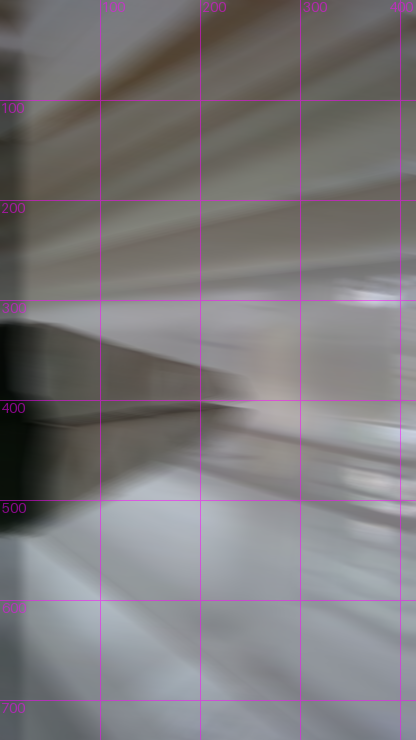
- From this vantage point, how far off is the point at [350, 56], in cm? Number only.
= 31.8
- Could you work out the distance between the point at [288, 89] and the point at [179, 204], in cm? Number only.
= 18.7
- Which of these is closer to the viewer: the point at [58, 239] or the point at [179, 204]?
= point at [179, 204]
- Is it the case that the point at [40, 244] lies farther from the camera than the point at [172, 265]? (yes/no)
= yes
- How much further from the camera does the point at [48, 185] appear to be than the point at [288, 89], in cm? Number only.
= 27.5
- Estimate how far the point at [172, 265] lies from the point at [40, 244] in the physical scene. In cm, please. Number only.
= 38.0
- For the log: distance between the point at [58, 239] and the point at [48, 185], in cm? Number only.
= 9.0
